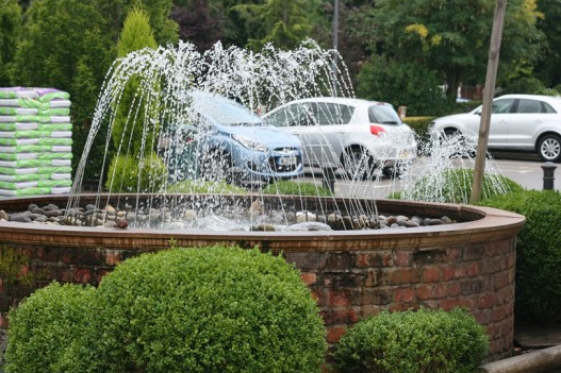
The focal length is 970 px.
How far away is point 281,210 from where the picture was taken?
30.7ft

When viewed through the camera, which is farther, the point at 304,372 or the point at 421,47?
the point at 421,47

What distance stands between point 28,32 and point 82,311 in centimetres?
1531

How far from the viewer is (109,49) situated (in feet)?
61.9

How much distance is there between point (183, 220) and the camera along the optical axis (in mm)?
8986

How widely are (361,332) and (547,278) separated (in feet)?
7.79

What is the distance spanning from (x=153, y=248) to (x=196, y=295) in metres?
0.86

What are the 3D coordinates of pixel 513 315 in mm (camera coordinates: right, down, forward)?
(1647, 910, 6876)

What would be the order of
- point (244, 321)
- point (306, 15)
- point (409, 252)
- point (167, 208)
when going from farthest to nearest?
point (306, 15), point (167, 208), point (409, 252), point (244, 321)

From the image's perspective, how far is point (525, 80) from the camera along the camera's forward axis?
3922 cm

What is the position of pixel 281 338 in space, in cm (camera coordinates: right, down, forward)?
(1, 74, 469)

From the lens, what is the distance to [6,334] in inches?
223

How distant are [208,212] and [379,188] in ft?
26.0

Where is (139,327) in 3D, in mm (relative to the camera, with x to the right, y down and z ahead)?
(-664, 669, 4586)

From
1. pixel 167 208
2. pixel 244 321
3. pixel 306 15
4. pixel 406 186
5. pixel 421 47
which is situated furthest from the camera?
pixel 306 15

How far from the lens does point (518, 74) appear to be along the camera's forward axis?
4342cm

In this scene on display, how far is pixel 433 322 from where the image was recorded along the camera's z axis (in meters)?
5.40

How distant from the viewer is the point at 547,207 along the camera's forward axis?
7374 millimetres

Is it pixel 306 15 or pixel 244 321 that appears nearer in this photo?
pixel 244 321

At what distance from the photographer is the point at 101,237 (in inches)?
216

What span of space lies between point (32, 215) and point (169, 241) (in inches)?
114

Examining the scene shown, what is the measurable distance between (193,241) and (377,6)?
33.4 metres

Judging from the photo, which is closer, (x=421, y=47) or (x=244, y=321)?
(x=244, y=321)
